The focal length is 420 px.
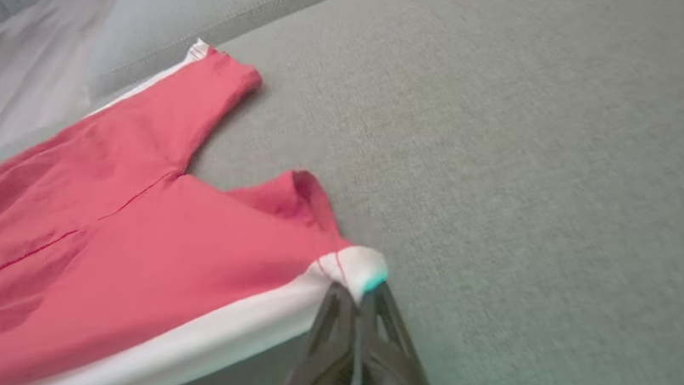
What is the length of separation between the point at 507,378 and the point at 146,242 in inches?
7.59

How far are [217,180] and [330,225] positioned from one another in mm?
94

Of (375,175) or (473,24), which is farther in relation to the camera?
(473,24)

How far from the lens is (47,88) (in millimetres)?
1875

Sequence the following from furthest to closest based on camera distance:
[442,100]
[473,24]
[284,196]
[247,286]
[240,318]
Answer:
[473,24] > [442,100] > [284,196] > [247,286] > [240,318]

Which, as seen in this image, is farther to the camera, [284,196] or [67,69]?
[67,69]

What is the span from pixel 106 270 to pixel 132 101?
0.619 feet

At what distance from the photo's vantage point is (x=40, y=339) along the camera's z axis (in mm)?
185

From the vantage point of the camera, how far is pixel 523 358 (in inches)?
6.04

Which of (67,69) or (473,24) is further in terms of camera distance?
(67,69)

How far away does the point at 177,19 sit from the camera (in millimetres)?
658

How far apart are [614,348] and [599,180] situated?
80 mm

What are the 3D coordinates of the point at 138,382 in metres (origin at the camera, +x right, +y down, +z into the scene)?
(-0.076, 0.070, 0.147)

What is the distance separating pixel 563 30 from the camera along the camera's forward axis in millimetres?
274

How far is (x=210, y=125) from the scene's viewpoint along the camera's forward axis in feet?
1.00

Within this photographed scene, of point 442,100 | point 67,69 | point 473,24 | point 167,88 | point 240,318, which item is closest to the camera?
point 240,318

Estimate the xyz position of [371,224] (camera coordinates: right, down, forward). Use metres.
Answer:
(0.015, 0.016, 0.210)

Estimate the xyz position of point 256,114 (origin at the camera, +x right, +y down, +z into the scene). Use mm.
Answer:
(-59, -53, 305)

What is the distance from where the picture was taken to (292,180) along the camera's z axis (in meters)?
0.23

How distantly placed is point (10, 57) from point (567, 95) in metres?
3.15

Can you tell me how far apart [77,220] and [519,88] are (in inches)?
11.10

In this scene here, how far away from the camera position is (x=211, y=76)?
35.1 centimetres

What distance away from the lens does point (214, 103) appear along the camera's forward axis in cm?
32.0
